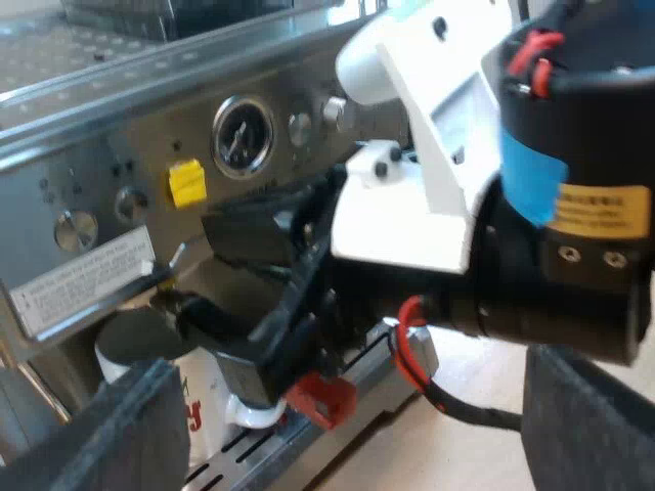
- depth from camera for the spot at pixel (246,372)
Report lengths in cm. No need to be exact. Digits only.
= 21
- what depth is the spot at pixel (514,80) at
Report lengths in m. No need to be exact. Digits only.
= 0.17
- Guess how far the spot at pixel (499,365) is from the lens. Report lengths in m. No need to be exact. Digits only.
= 0.58
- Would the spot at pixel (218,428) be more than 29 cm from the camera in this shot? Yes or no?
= yes
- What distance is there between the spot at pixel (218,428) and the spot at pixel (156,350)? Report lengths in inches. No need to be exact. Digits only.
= 3
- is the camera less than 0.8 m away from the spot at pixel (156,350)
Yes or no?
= yes
